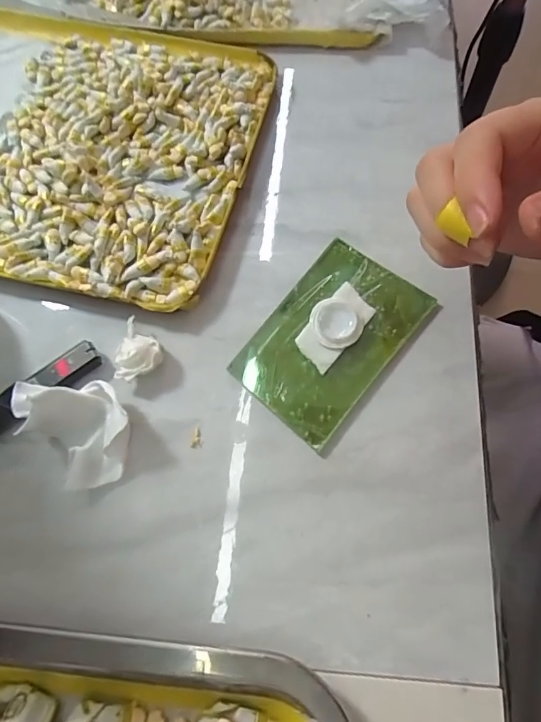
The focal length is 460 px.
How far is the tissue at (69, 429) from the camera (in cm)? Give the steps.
Endpoints: (17, 432), (130, 432)
Real span ≈ 5.5 cm
Span in the image = 130 − 17 = 113 px
Distance from the camera = focal length × real span ÷ span in the image = 460 × 5.5 ÷ 113 = 22.4 cm
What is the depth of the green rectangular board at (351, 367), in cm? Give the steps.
Endpoints: (389, 270), (273, 414)
Real span ≈ 10.0 cm
Span in the image = √((389 − 273)² + (414 − 270)²) = 185 px
Distance from the camera = focal length × real span ÷ span in the image = 460 × 10.0 ÷ 185 = 24.9 cm
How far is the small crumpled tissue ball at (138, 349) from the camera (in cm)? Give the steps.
Endpoints: (133, 320), (114, 377)
Real span ≈ 3.2 cm
Span in the image = √((133 − 114)² + (377 − 320)²) = 60 px
Distance from the camera = focal length × real span ÷ span in the image = 460 × 3.2 ÷ 60 = 24.5 cm
